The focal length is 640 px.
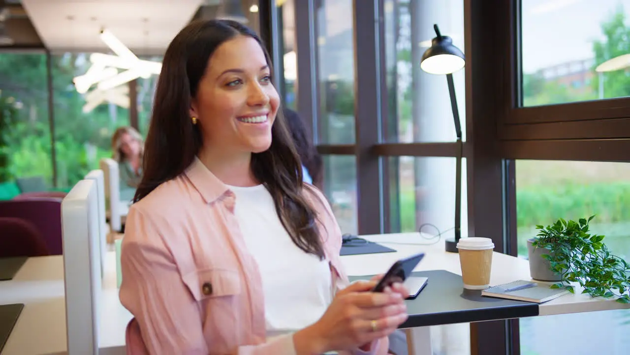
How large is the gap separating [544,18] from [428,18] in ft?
3.44

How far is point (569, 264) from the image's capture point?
5.55 ft

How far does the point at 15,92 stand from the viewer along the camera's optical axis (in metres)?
9.34

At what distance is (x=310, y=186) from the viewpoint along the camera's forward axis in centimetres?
163

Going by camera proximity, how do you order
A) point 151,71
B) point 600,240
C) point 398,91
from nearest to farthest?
1. point 600,240
2. point 398,91
3. point 151,71

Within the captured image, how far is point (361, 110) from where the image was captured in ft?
12.6

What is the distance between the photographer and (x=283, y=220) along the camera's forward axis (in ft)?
4.71

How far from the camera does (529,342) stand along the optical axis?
248 centimetres

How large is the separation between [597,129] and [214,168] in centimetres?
124

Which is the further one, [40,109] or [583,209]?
[40,109]

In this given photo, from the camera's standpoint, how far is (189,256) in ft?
4.08

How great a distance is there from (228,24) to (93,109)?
28.6ft

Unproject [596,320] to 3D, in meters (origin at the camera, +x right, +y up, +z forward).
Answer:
(0.95, -0.48, 2.15)

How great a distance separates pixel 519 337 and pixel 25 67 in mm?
8787

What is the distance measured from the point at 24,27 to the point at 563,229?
8.95 m

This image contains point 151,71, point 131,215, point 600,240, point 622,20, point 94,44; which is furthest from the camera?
point 94,44

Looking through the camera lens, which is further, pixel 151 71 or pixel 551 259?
pixel 151 71

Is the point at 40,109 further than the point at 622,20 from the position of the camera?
Yes

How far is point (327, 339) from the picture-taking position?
1114mm

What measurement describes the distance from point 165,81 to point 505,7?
1569 millimetres

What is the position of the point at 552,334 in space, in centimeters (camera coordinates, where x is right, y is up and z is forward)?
(88, -58, 237)

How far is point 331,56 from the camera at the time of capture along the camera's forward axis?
480cm

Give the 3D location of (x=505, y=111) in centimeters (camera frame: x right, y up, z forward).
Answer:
(74, 26, 247)
